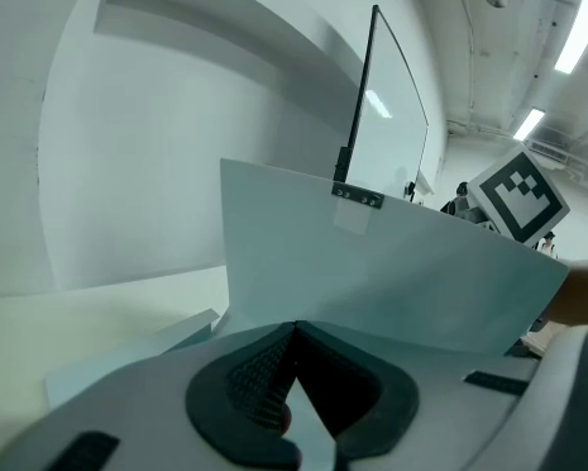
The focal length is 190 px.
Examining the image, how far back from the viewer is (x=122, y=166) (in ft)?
1.226

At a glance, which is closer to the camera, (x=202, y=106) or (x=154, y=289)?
(x=154, y=289)

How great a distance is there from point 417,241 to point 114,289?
0.496 meters

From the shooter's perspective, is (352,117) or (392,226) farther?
(352,117)

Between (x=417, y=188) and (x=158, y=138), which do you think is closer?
(x=158, y=138)

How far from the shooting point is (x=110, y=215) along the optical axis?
391mm

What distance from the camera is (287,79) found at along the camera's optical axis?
60.9 cm

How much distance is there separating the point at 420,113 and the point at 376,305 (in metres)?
1.441

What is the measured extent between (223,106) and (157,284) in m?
0.533

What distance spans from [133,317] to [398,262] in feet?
1.324

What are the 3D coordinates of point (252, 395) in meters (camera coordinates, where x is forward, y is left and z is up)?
(0.065, 0.017, -0.067)

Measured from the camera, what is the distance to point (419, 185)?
8.996 ft

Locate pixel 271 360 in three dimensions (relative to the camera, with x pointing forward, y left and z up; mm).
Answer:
(78, 10, -57)

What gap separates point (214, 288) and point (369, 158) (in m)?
0.662

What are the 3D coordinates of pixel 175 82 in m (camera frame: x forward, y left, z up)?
(0.380, 0.318, 0.413)

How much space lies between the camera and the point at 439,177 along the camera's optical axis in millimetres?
3746

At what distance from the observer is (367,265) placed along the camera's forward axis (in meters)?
0.137

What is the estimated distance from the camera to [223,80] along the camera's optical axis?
1.524 ft

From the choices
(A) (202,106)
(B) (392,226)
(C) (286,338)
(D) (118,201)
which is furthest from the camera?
(A) (202,106)

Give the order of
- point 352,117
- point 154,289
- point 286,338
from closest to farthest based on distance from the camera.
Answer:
point 286,338
point 154,289
point 352,117

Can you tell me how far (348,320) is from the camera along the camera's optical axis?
0.154 m

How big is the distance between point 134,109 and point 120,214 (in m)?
0.281

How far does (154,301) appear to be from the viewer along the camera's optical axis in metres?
0.314
